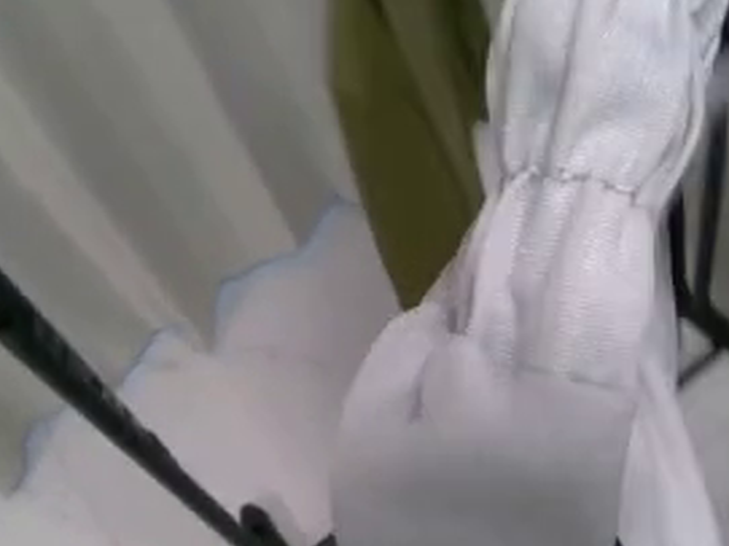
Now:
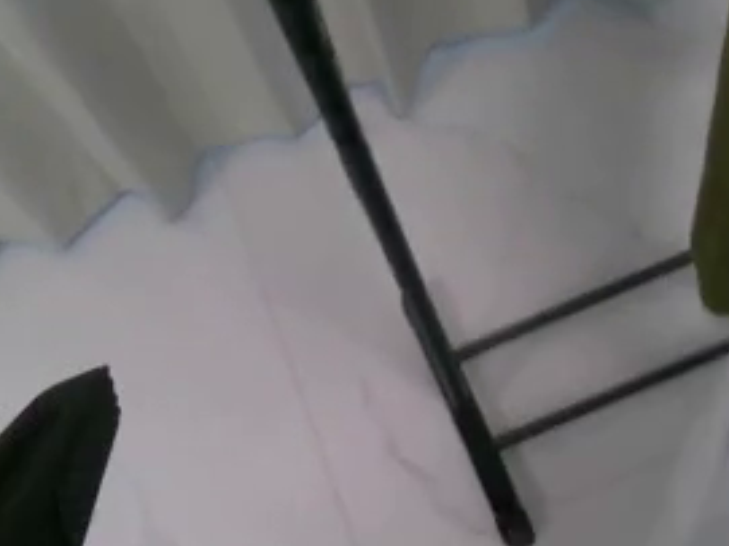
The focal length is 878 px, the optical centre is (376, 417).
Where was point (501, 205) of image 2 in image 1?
[310, 411]
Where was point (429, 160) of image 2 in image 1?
[237, 383]
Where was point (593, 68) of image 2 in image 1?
[361, 272]
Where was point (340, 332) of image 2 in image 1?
out of view
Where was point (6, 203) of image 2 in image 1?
out of view
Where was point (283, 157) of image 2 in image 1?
hidden
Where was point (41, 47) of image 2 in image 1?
out of view
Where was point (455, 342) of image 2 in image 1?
out of view
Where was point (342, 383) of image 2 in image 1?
out of view
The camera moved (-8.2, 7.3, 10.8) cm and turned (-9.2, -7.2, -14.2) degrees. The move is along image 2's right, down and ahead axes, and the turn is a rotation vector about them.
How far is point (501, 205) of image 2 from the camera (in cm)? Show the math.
Same point in image 1: (310, 411)
Lens distortion: small
Corrected for the turn = (310, 411) rotated by (9.2, 7.2, 14.2) degrees = (441, 267)
Parallax in y = 267 - 205 = 62 px
Pixels from centre = 267 - 417 = -150 px
Depth = (focal length * move down - pixels from centre * move ahead) / parallax = (878 * 7.3 - (-150) * 10.8) / 62 = (6409.4 - (-1620)) / 62 = 8029.4 / 62 = 129.5 cm
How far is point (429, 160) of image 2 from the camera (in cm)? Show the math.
Same point in image 1: (237, 383)
Lens distortion: small
Corrected for the turn = (237, 383) rotated by (9.2, 7.2, 14.2) degrees = (376, 222)
Parallax in y = 222 - 160 = 62 px
Pixels from centre = 222 - 417 = -195 px
Depth = (focal length * move down - pixels from centre * move ahead) / parallax = (878 * 7.3 - (-195) * 10.8) / 62 = (6409.4 - (-2106)) / 62 = 8515.4 / 62 = 137.3 cm
